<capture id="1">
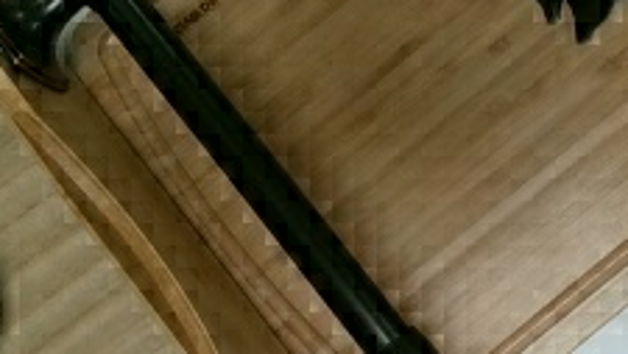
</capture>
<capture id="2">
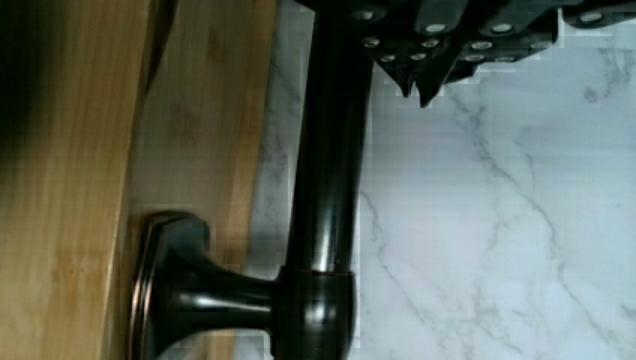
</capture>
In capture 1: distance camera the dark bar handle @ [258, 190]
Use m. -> 0.377 meters
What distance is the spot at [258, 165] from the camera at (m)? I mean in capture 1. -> 0.379 meters
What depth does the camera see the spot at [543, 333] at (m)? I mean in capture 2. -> 0.213 meters
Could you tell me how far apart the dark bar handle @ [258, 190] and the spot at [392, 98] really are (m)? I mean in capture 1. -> 0.106 meters
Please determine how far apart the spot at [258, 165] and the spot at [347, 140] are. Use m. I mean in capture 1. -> 0.082 meters
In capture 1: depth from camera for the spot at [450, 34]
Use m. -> 0.444 meters
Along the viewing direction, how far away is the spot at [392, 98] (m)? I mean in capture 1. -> 0.446 meters
